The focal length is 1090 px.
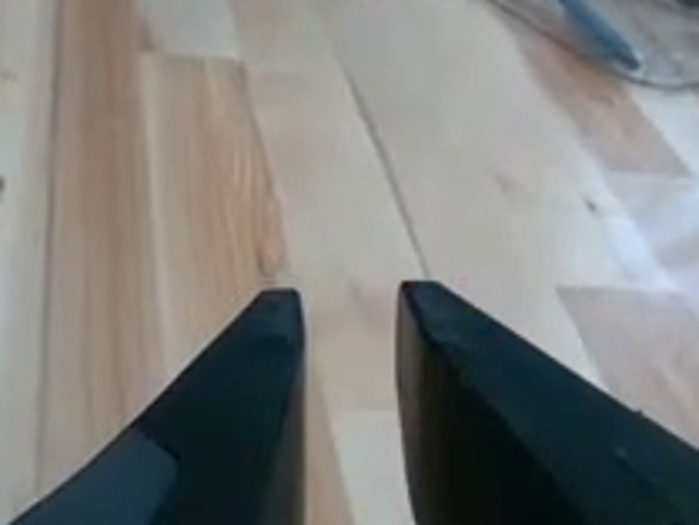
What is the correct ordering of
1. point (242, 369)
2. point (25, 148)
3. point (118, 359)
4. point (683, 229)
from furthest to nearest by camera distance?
1. point (683, 229)
2. point (25, 148)
3. point (118, 359)
4. point (242, 369)

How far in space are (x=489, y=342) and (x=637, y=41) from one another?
491 millimetres

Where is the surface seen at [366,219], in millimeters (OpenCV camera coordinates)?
(5, -16, 386)

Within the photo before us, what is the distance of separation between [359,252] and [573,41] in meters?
0.232

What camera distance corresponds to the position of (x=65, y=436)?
27.9cm

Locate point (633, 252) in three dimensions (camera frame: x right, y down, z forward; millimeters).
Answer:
(101, -5, 403)

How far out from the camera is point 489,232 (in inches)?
15.52

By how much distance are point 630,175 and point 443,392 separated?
1.240ft

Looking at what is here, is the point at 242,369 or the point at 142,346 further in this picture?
the point at 142,346

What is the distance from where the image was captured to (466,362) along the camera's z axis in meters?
0.088

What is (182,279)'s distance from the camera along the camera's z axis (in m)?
0.338

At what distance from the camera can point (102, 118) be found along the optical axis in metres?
0.402

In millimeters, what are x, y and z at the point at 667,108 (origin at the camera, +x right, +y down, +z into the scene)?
(144, -71, 505)

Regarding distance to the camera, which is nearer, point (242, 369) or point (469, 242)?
point (242, 369)

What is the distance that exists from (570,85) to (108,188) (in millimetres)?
237

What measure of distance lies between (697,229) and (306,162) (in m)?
0.150

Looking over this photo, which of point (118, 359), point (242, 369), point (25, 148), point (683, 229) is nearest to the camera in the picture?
point (242, 369)

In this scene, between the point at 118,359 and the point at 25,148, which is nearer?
the point at 118,359

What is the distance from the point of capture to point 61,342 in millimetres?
305

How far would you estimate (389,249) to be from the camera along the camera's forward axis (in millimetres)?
374

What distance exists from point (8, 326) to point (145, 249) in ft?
0.185

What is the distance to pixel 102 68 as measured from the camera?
1.421 ft

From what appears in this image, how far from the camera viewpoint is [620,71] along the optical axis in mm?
529
